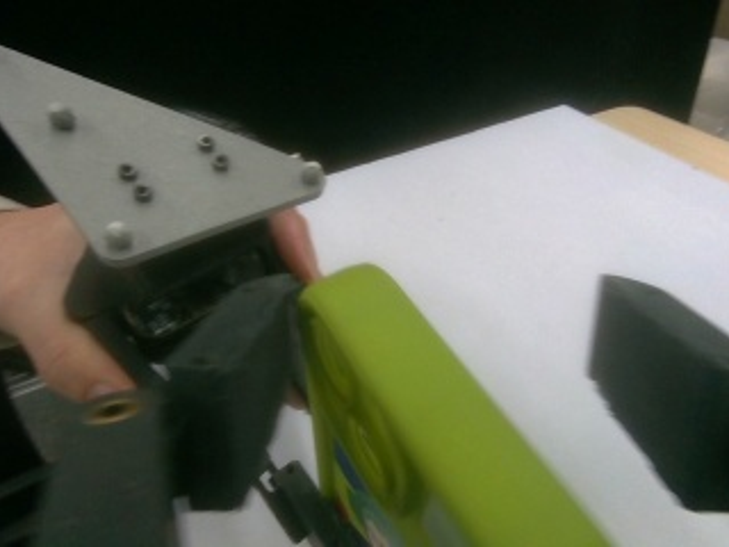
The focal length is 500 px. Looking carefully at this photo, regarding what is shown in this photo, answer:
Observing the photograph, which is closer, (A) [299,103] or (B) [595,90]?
(A) [299,103]

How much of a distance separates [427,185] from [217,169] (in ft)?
1.195

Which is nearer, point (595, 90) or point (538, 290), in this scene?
point (538, 290)

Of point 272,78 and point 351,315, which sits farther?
point 272,78

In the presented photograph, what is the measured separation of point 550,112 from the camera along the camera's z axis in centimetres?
55.9

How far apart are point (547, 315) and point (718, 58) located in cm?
270.1

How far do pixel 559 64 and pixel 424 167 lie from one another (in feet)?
2.518

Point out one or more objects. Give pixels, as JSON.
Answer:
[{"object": "case", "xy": [429, 420]}]

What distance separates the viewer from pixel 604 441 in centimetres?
24.1

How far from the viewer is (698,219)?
361 millimetres

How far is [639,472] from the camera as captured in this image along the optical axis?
0.741 feet

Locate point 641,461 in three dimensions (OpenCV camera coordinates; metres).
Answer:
(0.134, 0.091, 0.229)

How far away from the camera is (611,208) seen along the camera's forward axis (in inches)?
15.44

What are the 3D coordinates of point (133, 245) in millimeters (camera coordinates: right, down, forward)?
(-52, -6, 116)

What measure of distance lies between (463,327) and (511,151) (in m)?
0.255

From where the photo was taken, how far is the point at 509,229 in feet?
1.300

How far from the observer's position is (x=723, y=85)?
2.003m

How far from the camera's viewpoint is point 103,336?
159 mm
